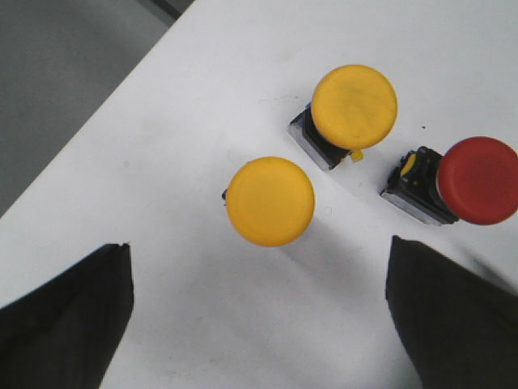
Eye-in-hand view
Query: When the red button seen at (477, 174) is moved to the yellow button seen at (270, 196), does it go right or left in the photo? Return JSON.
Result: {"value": "left"}
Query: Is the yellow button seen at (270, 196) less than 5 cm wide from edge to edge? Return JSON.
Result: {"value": true}
